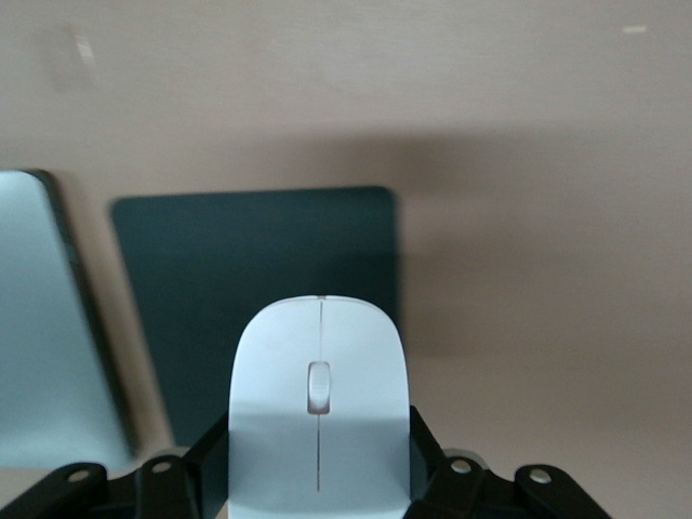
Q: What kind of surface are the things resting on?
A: A plain, pale beige surface.
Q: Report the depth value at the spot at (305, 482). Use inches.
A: 5.3 inches
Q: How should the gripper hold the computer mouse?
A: Gently by its sides, avoiding the buttons.
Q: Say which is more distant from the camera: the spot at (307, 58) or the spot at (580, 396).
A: The spot at (580, 396)
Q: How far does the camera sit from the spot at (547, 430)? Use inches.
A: 10.5 inches
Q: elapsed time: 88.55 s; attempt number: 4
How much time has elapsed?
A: The elapsed time is 88.55 s.
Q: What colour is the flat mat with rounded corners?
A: The mat is a dark green-blue colour.
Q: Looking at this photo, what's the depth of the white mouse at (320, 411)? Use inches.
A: 5.5 inches
